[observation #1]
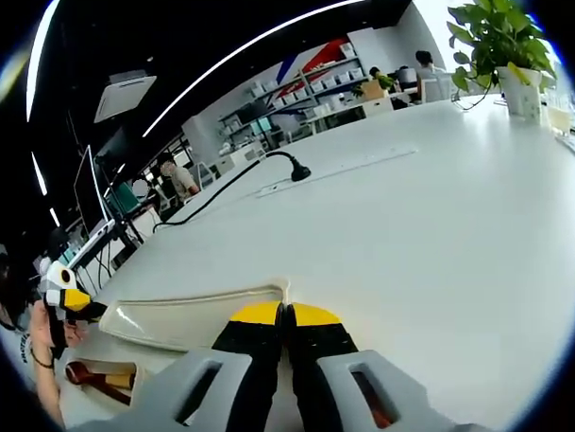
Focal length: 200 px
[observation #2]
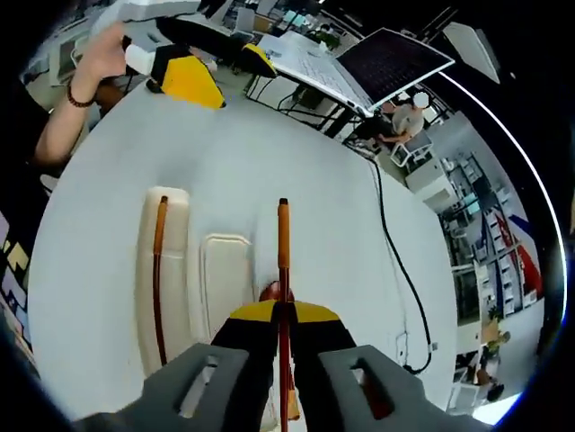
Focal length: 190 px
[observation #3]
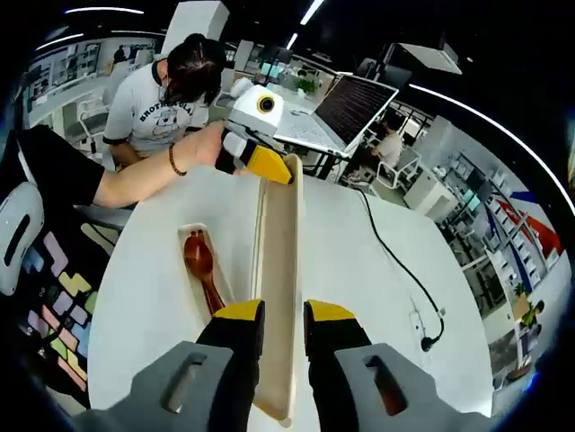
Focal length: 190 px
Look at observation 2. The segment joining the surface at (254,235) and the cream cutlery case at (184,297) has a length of 4in.
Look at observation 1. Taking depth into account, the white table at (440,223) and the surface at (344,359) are 5in apart.
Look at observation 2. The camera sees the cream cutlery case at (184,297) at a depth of 6in.
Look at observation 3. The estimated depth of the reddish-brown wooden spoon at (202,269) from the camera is 9in.
